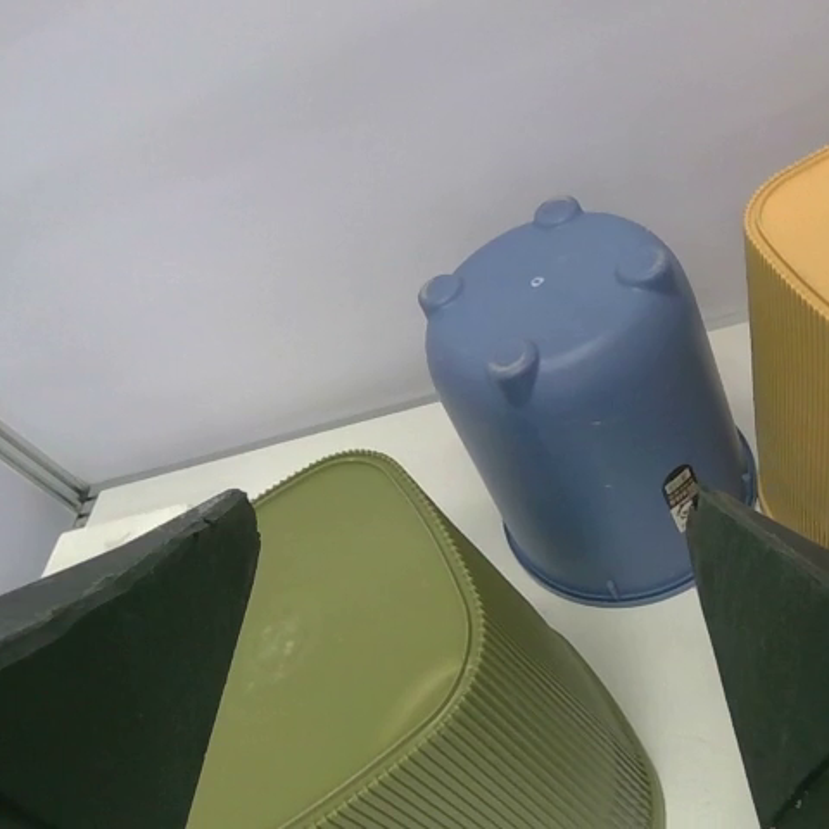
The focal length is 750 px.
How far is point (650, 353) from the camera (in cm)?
48.8
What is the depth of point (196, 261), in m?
0.791
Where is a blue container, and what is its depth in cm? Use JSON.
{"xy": [570, 361], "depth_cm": 47.6}
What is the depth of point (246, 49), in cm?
62.8
